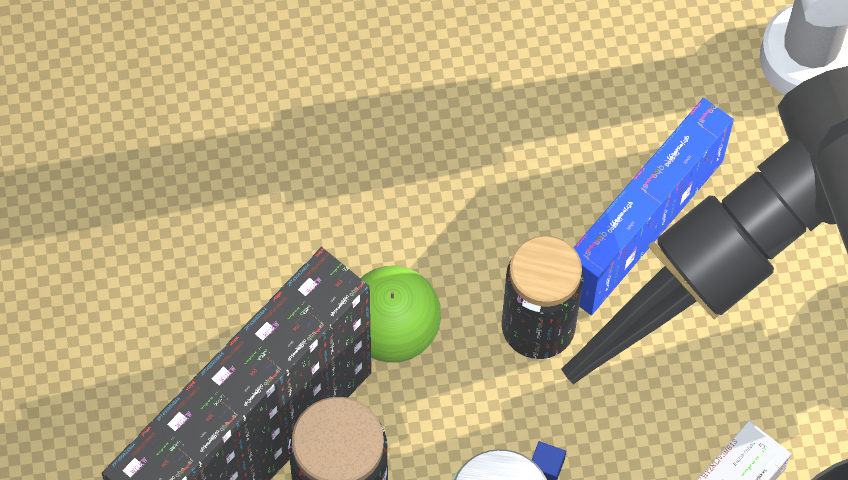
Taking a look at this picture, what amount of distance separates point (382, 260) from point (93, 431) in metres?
0.298

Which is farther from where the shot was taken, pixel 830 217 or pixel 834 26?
pixel 834 26

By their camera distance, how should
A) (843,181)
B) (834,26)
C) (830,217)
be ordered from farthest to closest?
(834,26)
(830,217)
(843,181)

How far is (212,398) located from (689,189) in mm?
510

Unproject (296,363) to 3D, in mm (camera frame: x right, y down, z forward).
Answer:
(-102, 99, 2220)

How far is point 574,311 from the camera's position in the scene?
236.3 cm

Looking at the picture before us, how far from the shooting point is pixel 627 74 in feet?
8.360

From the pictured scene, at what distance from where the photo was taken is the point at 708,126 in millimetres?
2428

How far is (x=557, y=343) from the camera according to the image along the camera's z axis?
2.404 metres

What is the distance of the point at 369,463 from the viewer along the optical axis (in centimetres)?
224.3

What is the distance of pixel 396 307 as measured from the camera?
2371 mm

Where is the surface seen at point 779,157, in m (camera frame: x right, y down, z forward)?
(0.291, -0.068, 2.268)

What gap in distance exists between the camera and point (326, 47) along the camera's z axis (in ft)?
8.386

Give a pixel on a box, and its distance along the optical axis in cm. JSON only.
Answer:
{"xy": [651, 201], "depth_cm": 239.9}

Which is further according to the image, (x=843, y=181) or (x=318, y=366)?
(x=318, y=366)

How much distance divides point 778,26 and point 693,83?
93mm

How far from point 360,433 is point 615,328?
23.1 cm

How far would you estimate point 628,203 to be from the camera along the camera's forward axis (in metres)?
2.398
